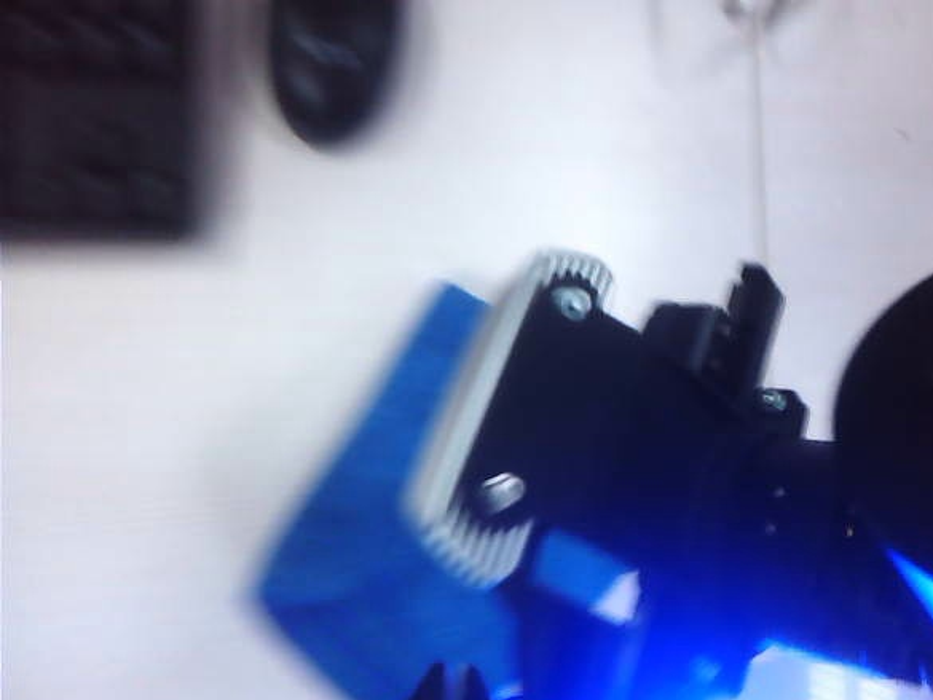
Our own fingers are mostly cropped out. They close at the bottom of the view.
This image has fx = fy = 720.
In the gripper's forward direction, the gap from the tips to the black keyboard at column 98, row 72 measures 23.7 centimeters.
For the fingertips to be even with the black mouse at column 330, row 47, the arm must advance 26.8 centimeters.
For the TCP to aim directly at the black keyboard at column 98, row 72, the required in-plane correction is 15.8 centimeters to the left and 4.9 centimeters up.
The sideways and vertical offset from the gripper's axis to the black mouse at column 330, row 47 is 7.4 centimeters to the left and 5.6 centimeters up.
